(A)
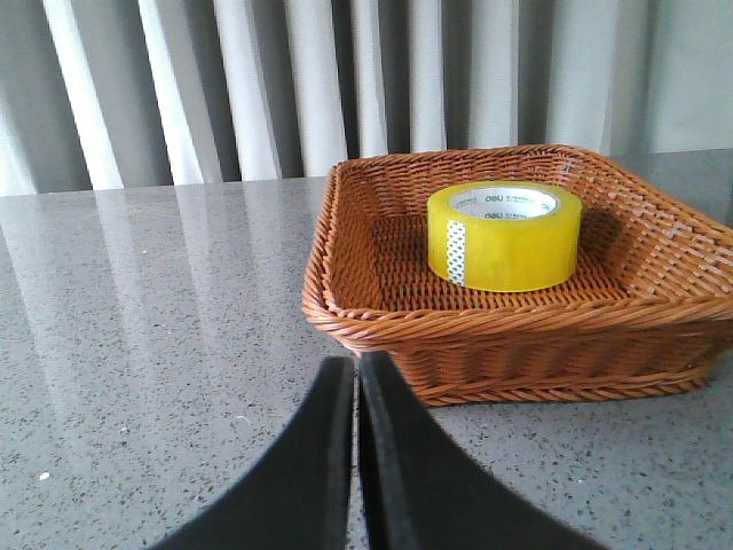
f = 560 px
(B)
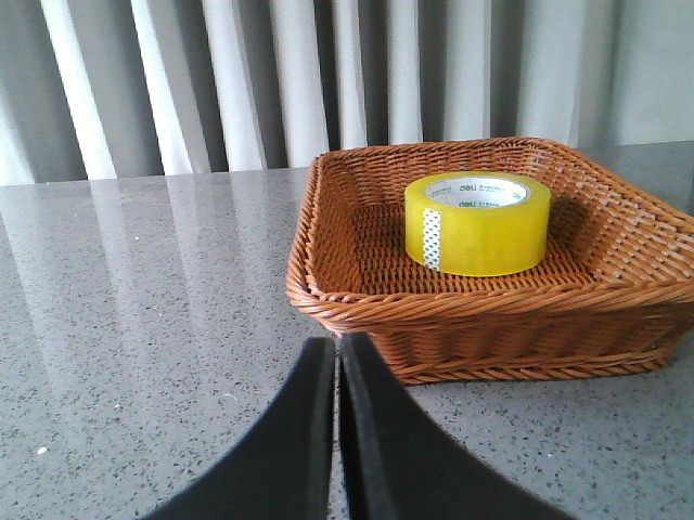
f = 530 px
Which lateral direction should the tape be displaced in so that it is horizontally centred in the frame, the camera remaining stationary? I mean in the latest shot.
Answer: left
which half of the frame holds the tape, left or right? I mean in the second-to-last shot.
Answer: right
